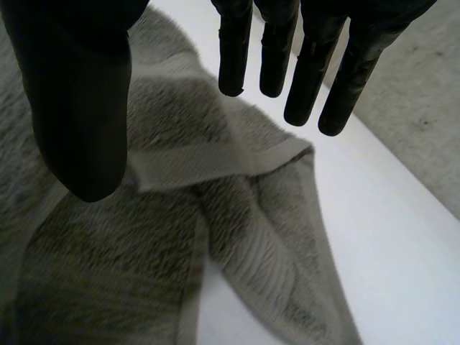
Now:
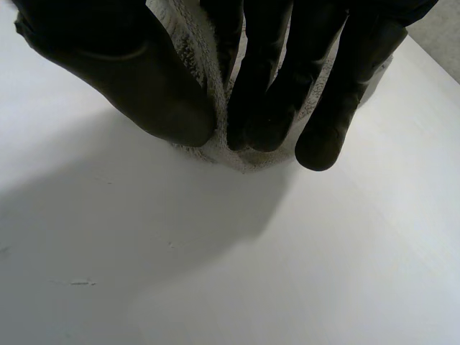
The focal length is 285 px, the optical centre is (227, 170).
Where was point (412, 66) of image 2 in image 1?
[419, 219]
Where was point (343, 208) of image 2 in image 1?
out of view
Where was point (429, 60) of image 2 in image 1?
[434, 203]
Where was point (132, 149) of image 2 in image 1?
out of view
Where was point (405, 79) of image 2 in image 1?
[416, 246]
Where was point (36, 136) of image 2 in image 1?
out of view
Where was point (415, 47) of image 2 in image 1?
[418, 186]
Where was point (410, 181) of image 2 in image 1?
out of view
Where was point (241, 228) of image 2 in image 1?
out of view
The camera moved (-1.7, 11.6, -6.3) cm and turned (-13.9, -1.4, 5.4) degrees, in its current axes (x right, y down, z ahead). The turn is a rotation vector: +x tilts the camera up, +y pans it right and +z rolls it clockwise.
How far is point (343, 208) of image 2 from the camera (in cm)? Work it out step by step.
Match in image 1: out of view, so can't triangulate
Estimated depth ~ 17.7 cm
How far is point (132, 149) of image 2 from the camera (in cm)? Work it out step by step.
Match in image 1: out of view, so can't triangulate
Estimated depth ~ 13.2 cm
